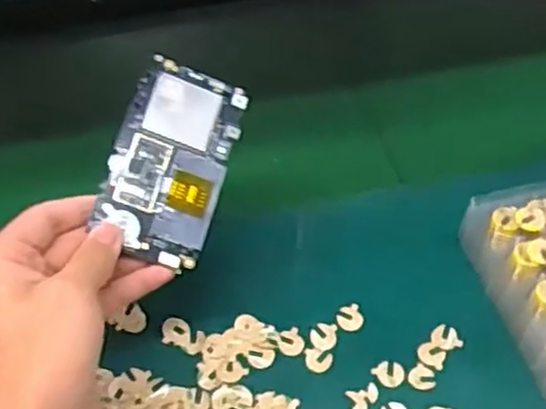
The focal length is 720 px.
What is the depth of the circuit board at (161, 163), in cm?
43.2
